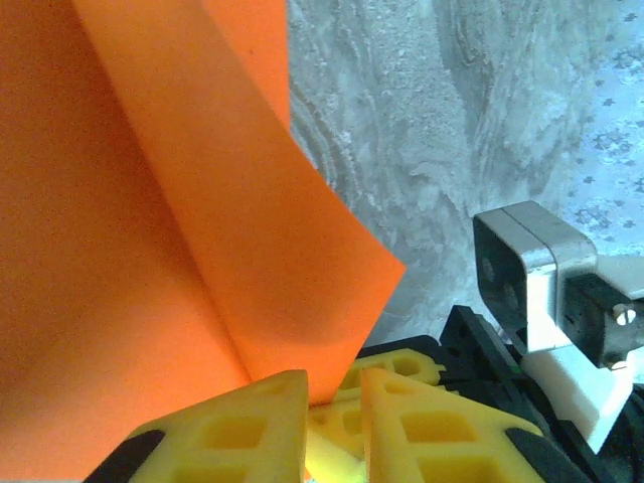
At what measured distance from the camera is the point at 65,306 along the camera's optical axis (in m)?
0.09

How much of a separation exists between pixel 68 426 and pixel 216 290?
0.156 feet

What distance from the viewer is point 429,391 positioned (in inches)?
2.98

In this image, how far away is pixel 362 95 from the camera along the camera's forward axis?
152 mm

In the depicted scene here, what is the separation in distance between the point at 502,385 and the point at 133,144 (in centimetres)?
14.5

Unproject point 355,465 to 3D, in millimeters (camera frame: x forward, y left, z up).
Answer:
(129, -9, -74)

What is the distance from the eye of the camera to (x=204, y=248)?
0.11 meters

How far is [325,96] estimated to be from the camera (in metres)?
0.14

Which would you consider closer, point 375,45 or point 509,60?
point 375,45

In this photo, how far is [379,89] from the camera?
0.16 metres

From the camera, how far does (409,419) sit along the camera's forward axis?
0.227ft

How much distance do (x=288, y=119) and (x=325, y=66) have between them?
2.4 centimetres

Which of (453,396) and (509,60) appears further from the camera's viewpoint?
(509,60)

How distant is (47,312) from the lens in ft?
0.28

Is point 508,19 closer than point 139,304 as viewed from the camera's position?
No

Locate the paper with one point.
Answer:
(151, 252)

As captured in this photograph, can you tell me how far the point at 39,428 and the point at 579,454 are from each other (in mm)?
155

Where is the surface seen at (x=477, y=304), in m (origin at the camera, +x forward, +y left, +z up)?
(0.337, -0.129, -0.053)
